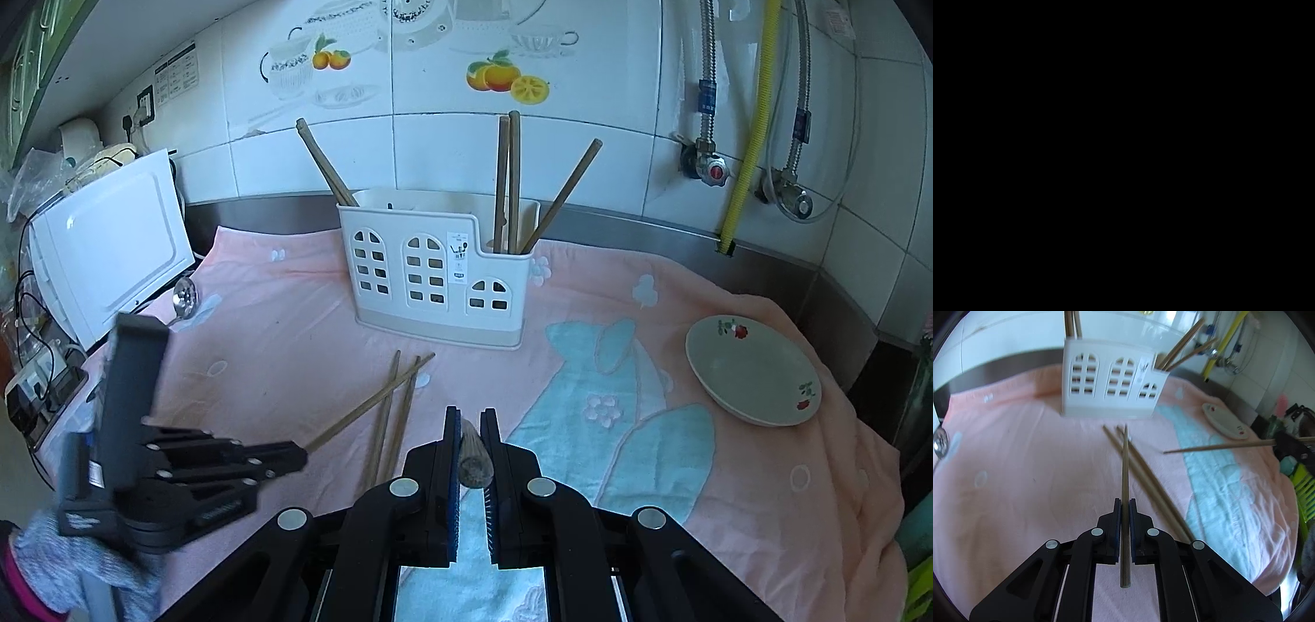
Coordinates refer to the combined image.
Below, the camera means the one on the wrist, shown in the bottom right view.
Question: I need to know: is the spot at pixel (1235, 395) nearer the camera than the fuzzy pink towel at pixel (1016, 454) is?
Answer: no

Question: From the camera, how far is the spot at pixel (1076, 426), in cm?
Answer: 23.0 cm

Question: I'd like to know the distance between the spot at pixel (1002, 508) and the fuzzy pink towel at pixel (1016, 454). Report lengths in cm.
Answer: 8.2 cm

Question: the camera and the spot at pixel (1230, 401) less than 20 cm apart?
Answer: no

